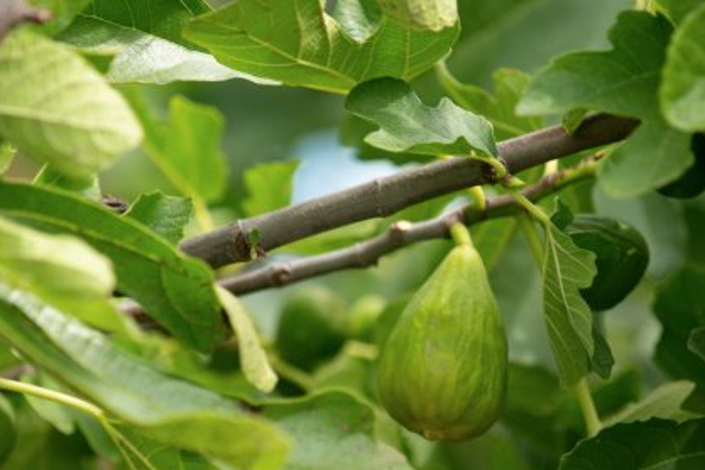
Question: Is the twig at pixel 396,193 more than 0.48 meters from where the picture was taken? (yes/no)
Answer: Yes.

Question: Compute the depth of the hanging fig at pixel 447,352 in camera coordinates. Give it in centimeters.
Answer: It's about 79 centimeters away.

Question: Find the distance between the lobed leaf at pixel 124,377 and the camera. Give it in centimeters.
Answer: That's 68 centimeters.

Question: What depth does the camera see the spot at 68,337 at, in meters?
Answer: 0.68 meters.

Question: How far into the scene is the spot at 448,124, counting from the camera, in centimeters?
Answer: About 77 centimeters from the camera.

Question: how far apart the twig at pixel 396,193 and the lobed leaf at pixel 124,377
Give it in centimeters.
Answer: Best guess: 15 centimeters.

